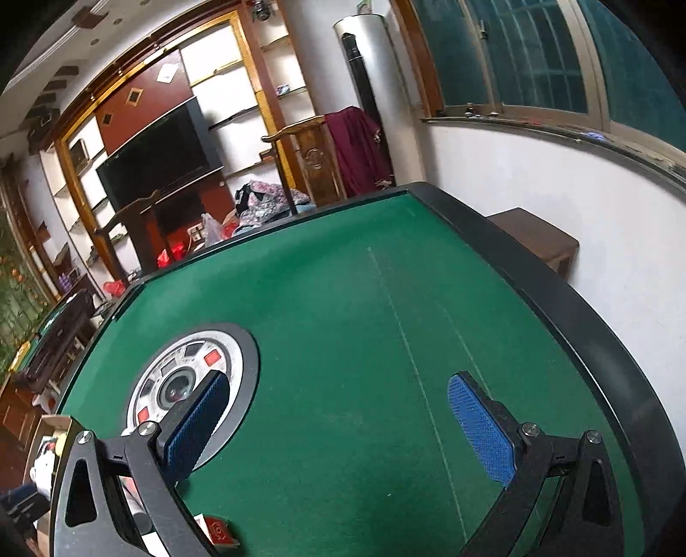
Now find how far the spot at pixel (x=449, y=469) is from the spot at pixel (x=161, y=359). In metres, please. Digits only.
0.373
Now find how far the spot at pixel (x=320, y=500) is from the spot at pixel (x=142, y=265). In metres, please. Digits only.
1.200
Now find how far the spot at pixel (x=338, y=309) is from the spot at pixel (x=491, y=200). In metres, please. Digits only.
1.339
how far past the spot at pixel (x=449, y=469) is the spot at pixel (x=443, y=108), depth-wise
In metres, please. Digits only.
1.203
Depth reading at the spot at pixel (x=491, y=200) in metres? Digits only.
1.197
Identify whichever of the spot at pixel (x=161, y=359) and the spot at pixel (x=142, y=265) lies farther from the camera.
spot at pixel (x=142, y=265)
